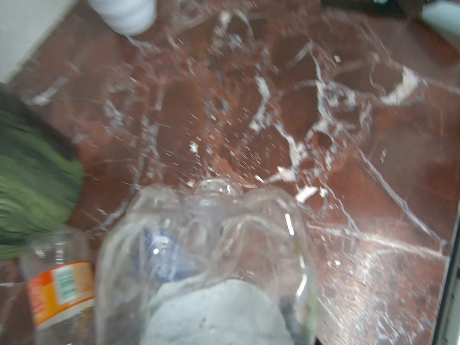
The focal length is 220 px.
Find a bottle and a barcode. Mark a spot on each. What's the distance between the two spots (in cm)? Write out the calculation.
Bottle: pixel (57, 270), depth ~ 22.1 cm
Barcode: pixel (67, 293), depth ~ 21.5 cm
Difference across the image ~ 2.4 cm
Depth difference = 22.1 - 21.5 = 0.6 cm
Total distance = sqrt(difference across the image**2 + depth difference**2) = sqrt(2.4**2 + 0.6**2) = 2.5 cm
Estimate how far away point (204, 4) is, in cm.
39.3
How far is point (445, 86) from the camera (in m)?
0.282
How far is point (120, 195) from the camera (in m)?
0.299
